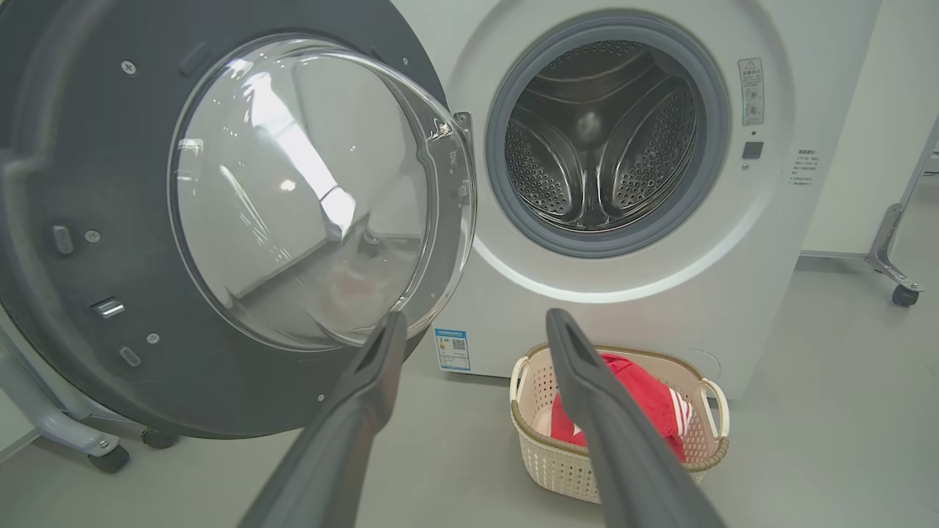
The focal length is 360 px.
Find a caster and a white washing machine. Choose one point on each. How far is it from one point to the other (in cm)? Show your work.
Caster: at (110, 459), depth ≈ 51.3 cm
White washing machine: at (646, 301), depth ≈ 58.5 cm
Offset in the image plane ≈ 87.8 cm
Depth offset = 58.5 - 51.3 = 7.2 cm
Straight-line distance = sqrt(offset in the image plane^2 + depth offset^2) = sqrt(87.8^2 + 7.2^2) = 88.1 cm
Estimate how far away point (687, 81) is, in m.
0.44
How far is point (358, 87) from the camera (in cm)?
31.5
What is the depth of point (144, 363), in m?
0.23
